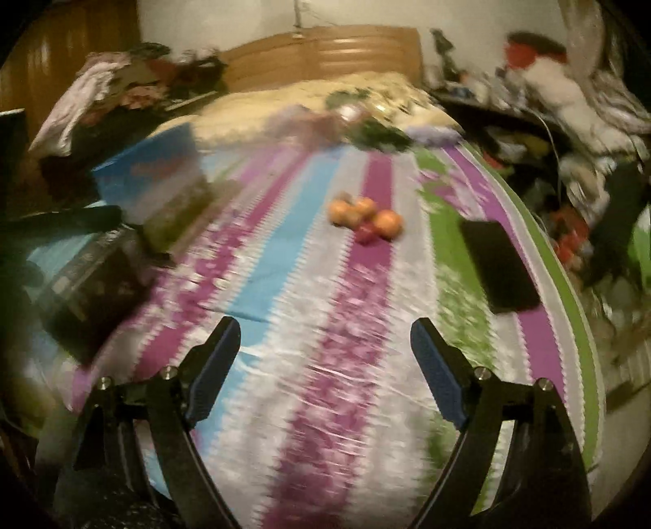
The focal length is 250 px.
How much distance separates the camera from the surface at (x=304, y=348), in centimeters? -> about 22.7 cm
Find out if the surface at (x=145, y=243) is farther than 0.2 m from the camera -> yep
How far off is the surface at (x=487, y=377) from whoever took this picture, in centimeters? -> about 6.5 cm
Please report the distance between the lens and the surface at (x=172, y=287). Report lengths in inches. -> about 12.0 in
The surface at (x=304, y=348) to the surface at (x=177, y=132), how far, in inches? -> about 14.5 in
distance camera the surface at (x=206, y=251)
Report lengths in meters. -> about 0.345 m
